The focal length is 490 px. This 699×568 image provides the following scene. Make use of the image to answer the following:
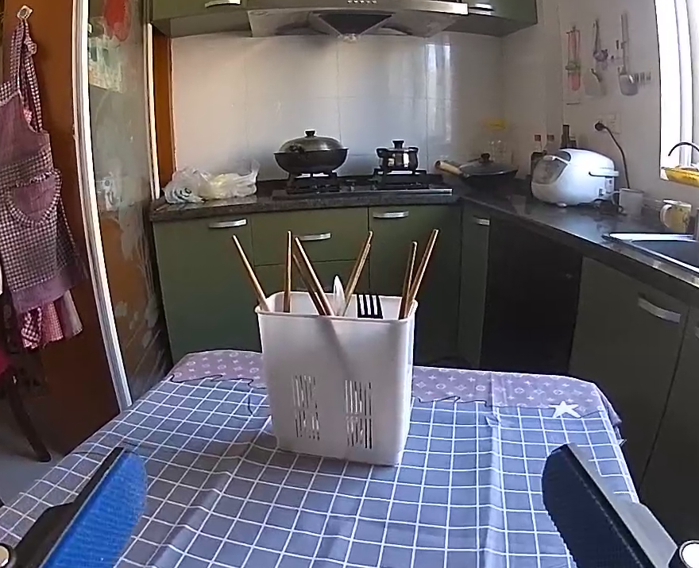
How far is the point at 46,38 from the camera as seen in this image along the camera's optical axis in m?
1.116

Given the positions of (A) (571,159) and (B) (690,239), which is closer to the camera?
(B) (690,239)

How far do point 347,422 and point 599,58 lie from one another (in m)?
1.925

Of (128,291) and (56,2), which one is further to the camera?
(128,291)

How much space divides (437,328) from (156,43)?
182.9 cm

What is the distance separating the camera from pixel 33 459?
148.2cm

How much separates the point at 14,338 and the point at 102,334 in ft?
1.140

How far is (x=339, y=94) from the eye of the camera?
90.91 inches

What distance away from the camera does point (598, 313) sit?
1.088m

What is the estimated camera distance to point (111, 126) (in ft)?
4.805

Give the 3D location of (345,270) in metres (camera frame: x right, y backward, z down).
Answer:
(-0.018, -2.012, -0.056)

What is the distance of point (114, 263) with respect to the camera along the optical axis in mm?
1451

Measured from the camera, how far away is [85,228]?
1.257 metres

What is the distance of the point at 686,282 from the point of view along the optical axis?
76.8cm

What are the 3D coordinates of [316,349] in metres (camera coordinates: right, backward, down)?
(-0.030, -0.436, 0.059)

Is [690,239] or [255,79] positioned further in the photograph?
[255,79]

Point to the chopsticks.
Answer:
(312, 278)

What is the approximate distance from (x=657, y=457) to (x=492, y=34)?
7.306 ft
